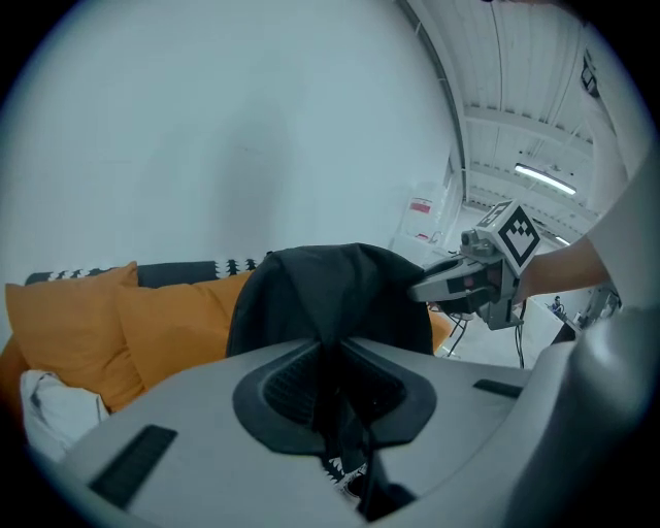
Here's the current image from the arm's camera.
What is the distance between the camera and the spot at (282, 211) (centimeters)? It's roughly 63.2 cm from the lens.
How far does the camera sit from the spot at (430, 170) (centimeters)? That's 152.6 cm.
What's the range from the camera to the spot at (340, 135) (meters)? Looks like 0.646 m.
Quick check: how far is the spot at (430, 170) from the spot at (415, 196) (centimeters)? Best guess: 73.5 cm.
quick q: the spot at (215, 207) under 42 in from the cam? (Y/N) Y.
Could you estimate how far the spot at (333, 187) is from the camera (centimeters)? About 75.8 cm.
